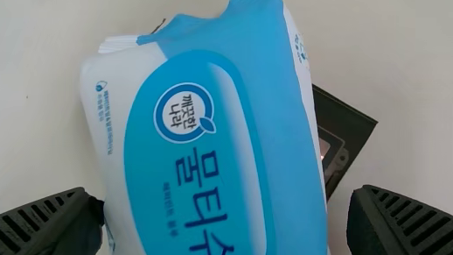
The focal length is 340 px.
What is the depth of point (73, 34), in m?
0.172
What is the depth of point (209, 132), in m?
0.104
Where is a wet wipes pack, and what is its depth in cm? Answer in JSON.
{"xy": [199, 105], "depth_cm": 10.5}
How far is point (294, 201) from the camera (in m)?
0.102
